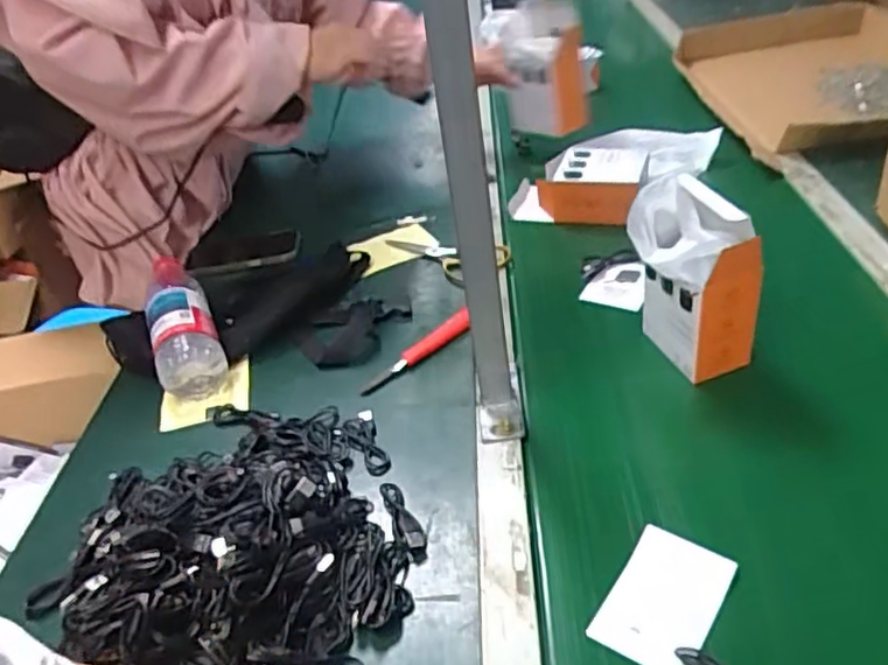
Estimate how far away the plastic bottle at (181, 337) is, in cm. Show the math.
Endpoints: (164, 256), (200, 400)
Physical size ≈ 16.4 cm
Size in the image = √((200 - 164)² + (400 - 256)²) = 148 px
Focal length ≈ 700 px
Depth = focal length × physical size / size in the image = 700 × 16.4 / 148 = 77.6 cm
